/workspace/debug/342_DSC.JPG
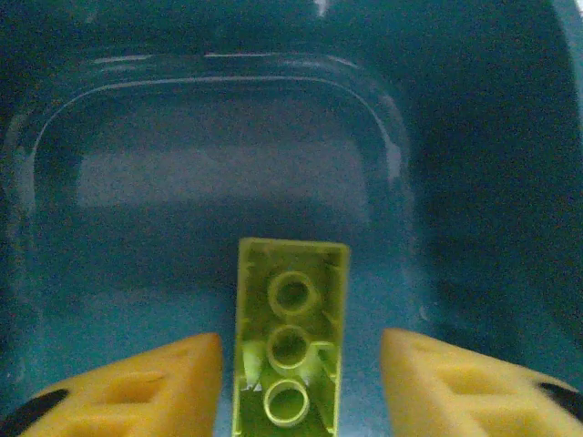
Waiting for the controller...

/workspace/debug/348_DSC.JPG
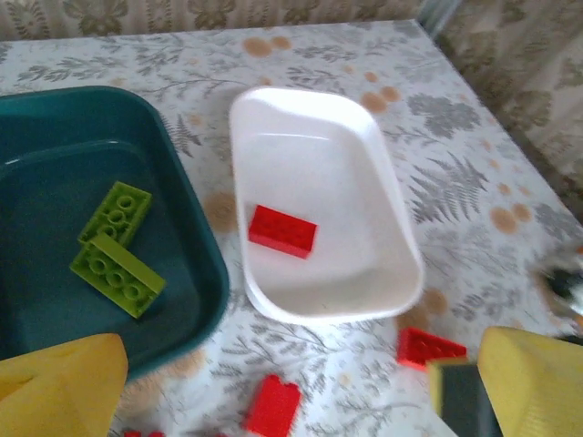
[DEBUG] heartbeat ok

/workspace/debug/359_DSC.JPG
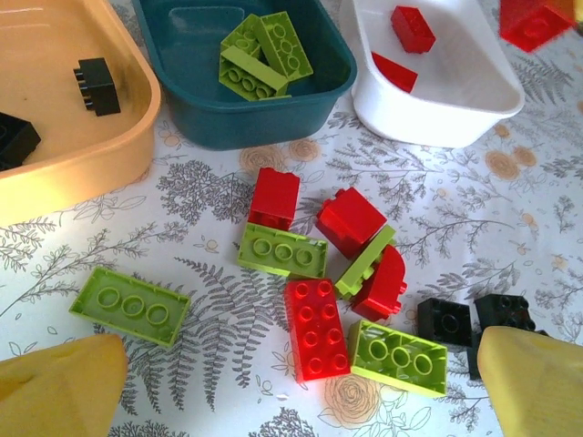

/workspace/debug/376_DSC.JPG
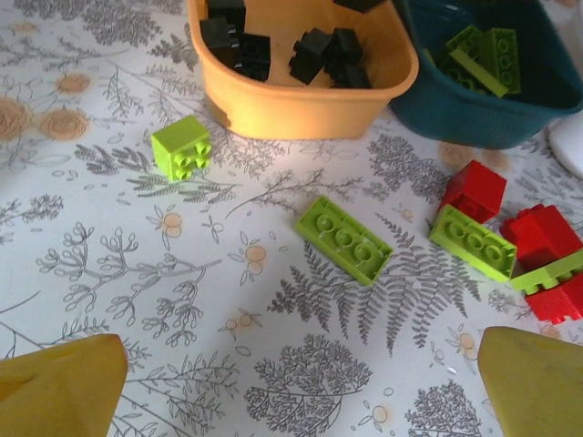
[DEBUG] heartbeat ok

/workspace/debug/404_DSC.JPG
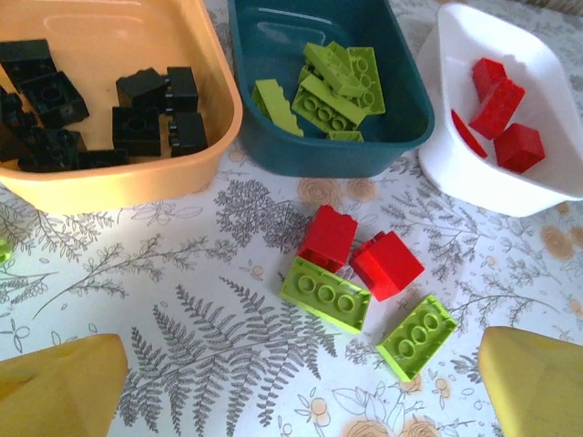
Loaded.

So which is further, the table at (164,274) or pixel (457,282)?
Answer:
Pixel (457,282)
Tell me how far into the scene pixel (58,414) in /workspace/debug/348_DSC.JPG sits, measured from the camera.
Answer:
71 mm
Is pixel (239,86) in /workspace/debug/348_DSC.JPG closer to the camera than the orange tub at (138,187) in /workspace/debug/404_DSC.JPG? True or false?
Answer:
False
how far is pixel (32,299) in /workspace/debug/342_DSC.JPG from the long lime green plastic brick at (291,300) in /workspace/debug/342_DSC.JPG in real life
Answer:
83 mm
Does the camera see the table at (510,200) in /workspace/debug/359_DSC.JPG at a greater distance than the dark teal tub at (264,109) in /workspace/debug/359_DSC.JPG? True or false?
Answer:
True
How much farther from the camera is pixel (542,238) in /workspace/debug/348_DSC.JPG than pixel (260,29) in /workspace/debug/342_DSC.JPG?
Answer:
367 mm
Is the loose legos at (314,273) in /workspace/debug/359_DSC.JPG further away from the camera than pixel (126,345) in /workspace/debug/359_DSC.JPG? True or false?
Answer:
True
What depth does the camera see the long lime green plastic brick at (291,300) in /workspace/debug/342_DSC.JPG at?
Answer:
106 mm
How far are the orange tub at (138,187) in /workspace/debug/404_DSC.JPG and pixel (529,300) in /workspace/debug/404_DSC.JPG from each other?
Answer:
341 mm
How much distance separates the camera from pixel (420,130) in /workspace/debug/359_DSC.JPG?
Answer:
334 mm
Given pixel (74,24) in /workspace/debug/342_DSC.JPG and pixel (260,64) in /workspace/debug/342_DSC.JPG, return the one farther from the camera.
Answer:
Pixel (260,64) in /workspace/debug/342_DSC.JPG
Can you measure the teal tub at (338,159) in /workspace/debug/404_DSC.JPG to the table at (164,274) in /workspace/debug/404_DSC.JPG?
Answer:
153 mm
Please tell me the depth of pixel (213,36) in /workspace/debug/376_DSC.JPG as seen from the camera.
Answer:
235 mm
